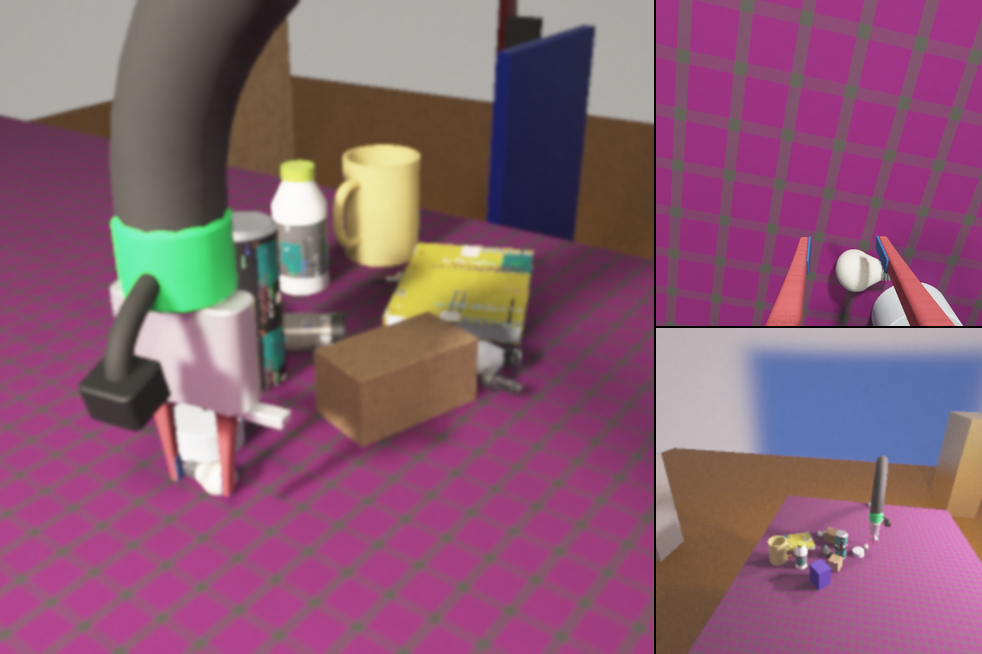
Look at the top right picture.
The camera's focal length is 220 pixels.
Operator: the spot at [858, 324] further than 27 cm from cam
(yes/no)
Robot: No.
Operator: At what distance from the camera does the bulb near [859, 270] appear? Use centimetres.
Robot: 11.8 cm.
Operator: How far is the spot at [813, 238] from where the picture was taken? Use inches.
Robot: 5.4 in.
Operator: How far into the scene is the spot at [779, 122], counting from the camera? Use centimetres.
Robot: 12.0 cm.
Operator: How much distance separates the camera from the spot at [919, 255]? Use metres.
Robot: 0.139 m.
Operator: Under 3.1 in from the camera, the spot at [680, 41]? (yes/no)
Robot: No.
